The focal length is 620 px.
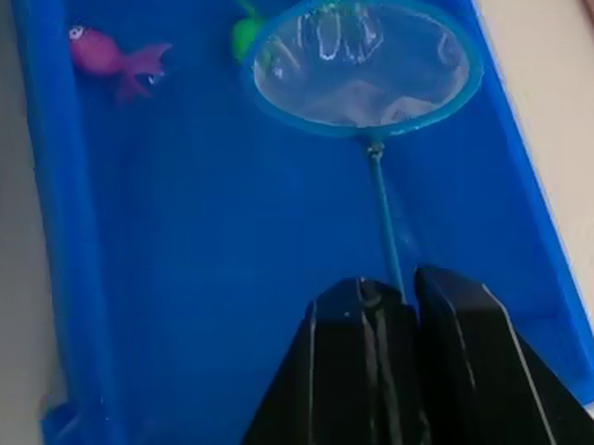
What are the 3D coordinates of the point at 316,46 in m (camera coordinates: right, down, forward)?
(0.007, -0.058, 0.207)

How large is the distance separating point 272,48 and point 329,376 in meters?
0.162

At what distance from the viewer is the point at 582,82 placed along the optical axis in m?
0.458

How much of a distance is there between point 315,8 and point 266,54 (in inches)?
0.94

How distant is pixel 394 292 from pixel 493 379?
2.0 cm

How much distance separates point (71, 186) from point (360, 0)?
11.1 cm

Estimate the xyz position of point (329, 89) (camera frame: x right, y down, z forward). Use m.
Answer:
(0.011, -0.043, 0.202)

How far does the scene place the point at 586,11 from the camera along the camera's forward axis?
1.628 ft

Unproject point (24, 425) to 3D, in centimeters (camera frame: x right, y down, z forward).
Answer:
(-8.9, 6.7, 20.9)

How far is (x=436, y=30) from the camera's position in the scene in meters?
0.207

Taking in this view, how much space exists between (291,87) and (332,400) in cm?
15.5

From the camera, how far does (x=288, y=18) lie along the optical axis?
0.210 metres

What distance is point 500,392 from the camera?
61 mm

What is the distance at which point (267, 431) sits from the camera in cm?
6.3

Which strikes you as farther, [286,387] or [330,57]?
[330,57]

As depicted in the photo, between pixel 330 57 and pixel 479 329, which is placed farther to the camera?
pixel 330 57

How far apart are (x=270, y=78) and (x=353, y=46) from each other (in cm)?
2.9

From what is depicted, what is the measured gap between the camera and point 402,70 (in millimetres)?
202

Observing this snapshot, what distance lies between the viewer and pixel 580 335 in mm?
235

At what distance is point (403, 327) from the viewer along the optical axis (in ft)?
0.239
